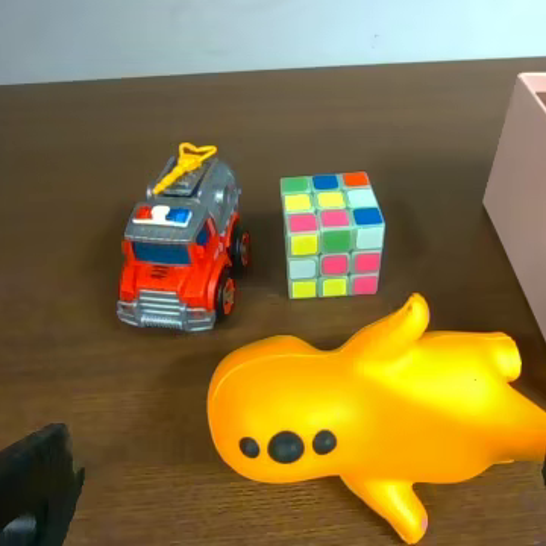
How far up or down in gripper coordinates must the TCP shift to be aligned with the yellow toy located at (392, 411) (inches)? 2.5 down
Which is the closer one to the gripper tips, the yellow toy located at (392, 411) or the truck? yellow toy
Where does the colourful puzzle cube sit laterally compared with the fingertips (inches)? 0.3 to the right
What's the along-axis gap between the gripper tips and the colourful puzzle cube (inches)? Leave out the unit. 8.1
